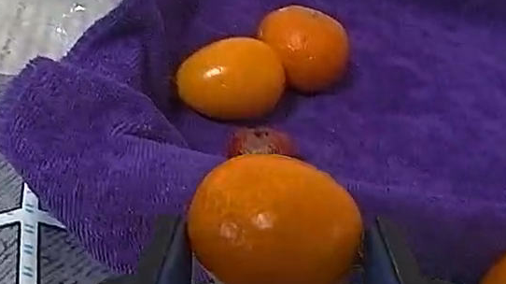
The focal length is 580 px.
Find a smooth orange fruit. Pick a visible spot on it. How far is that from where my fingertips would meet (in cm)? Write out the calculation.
Where the fingertips would meet: pixel (275, 233), depth ≈ 13.1 cm
Smooth orange fruit: pixel (273, 227), depth ≈ 10.6 cm
Ahead = object depth − fingertip depth = 10.6 − 13.1 = -2.5 cm
Right of the fingertips ≈ 0.0 cm
Down from the fingertips ≈ -0.8 cm
Distance = √(ahead² + right² + down²) = √((-2.5)² + 0.0² + (-0.8)²) = 2.6 cm
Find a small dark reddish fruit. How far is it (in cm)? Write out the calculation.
Pixel: (246, 138)
Edges: (229, 142), (292, 142)
Apparent size = 292 − 229 = 63 px
Actual size ≈ 2.2 cm
Distance from the camera = focal length × actual size ÷ apparent size = 580 × 2.2 ÷ 63 = 20.3 cm
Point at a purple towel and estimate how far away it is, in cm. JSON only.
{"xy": [454, 121], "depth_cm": 26.7}
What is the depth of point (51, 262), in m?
0.16
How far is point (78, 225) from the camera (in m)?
0.15
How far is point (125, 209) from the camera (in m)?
0.15
